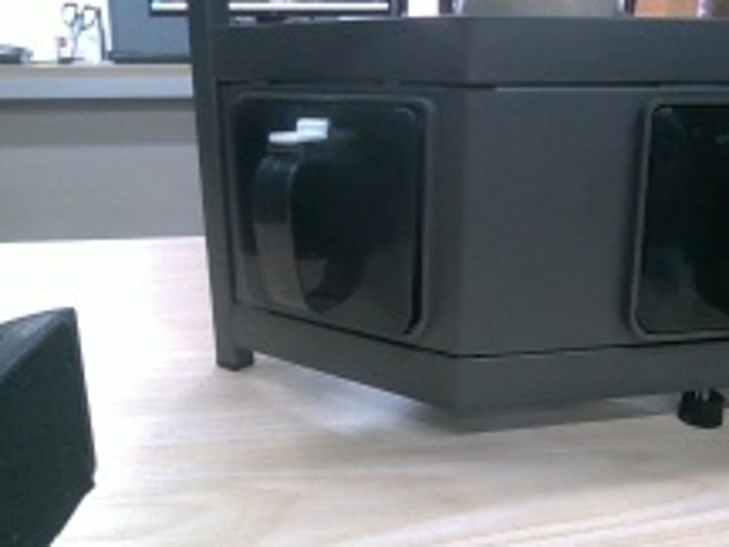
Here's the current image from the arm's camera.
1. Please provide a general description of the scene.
A dark grey, angular structure with glossy black square panels stands on a pale surface with a wood-grain pattern. A black object protrudes into view at the lower left. In the background, part of a screen and another work surface are visible.
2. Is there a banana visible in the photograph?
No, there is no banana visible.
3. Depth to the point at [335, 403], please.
9.1 inches
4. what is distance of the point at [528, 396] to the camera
7.9 inches
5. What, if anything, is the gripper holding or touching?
Nothing visible.
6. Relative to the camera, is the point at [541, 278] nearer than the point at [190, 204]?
yes
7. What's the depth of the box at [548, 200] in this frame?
7.4 inches
